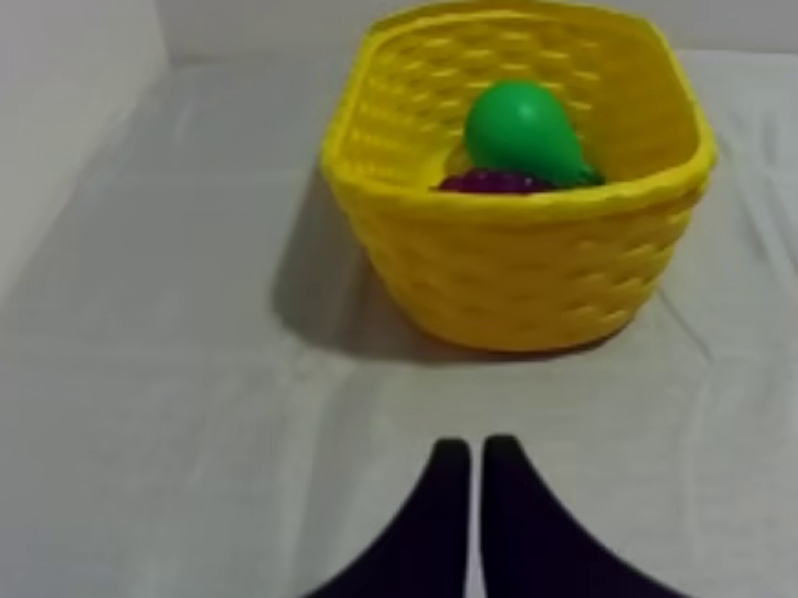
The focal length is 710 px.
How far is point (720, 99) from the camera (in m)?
0.55
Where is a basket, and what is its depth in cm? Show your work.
Location: (520, 274)
Opposite edges: (323, 152), (700, 197)
Size in pixels = √((700 − 323)² + (197 − 152)²) = 380 px
Physical size ≈ 17.2 cm
Distance = focal length × physical size / size in pixels = 710 × 17.2 / 380 = 32.1 cm
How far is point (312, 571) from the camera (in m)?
0.28
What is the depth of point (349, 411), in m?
0.34
